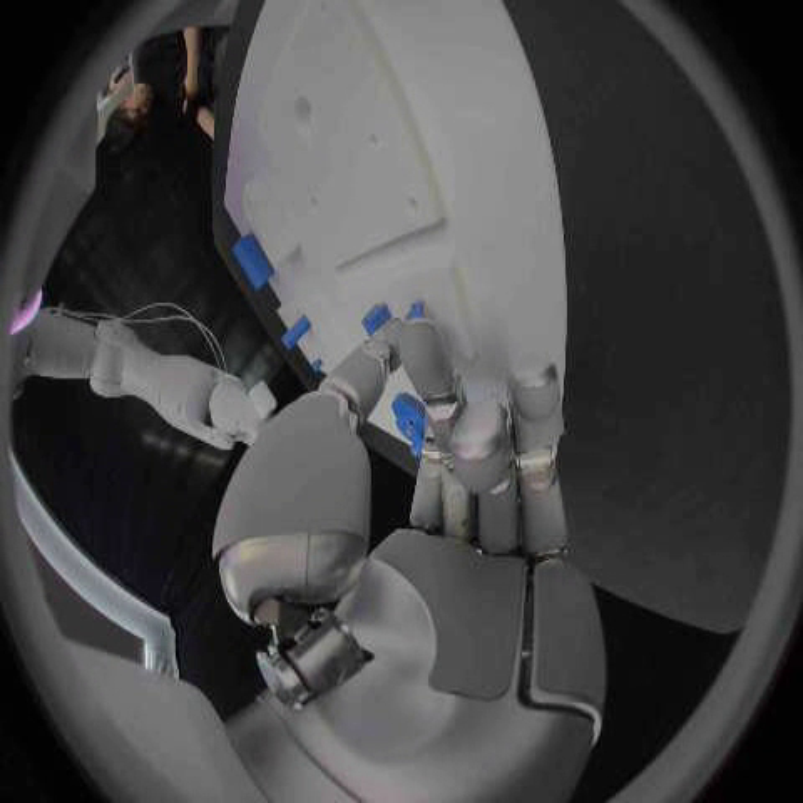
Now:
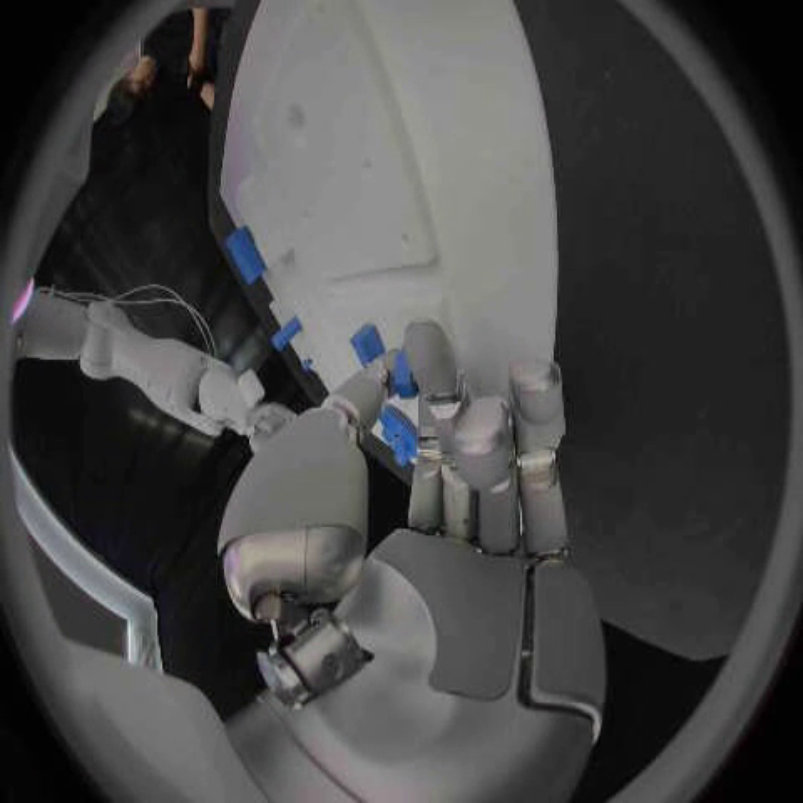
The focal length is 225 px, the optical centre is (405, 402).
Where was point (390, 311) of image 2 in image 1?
[400, 285]
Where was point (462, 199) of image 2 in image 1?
[463, 159]
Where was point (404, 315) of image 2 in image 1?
[413, 286]
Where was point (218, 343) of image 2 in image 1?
[228, 359]
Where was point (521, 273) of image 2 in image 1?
[525, 220]
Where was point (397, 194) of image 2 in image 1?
[401, 163]
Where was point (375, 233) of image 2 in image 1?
[382, 205]
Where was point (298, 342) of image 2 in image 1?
[306, 342]
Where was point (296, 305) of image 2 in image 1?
[304, 303]
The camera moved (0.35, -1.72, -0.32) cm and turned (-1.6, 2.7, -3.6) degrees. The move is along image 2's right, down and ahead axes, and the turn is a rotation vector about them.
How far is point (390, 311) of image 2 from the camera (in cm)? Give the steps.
Same point in image 1: (400, 285)
Lens distortion: too large to triangulate
Depth by eye ≈ 13.0 cm
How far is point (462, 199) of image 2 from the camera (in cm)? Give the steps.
Same point in image 1: (463, 159)
Lens distortion: too large to triangulate
Depth by eye ≈ 7.1 cm
